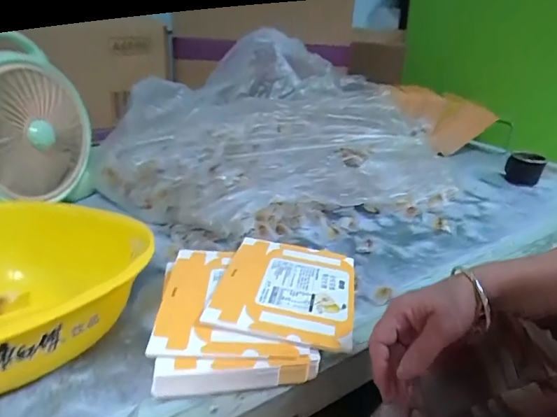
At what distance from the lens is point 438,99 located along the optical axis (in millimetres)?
910

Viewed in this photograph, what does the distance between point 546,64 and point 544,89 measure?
0.224 feet

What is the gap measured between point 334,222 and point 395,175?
14.3 centimetres

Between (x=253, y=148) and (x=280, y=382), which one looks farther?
(x=253, y=148)

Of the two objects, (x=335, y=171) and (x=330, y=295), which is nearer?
(x=330, y=295)

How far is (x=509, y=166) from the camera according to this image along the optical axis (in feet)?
2.934

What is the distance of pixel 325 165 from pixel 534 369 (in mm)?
383

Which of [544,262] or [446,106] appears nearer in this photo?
[544,262]

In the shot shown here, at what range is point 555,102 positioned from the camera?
3.515 feet

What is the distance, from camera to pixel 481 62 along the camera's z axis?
1101 mm

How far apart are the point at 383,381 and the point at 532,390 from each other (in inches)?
9.14

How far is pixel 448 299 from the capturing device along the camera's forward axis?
34.3 centimetres

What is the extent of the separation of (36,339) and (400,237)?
1.569 ft

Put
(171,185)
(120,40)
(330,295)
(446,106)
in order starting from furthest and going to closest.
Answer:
(446,106) > (120,40) > (171,185) > (330,295)

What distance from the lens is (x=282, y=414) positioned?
36.5cm

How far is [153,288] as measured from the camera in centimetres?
46.9

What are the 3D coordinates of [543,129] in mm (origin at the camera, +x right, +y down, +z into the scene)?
(673, -202, 1058)

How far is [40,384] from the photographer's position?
0.346 metres

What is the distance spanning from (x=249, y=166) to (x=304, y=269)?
198 millimetres

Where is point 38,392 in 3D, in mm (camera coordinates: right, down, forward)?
(-197, 151, 341)

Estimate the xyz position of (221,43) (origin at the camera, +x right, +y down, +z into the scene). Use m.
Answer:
(-0.099, -0.287, 0.725)

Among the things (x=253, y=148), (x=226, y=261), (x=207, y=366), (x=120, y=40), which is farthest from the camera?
(x=120, y=40)

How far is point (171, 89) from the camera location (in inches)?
24.01
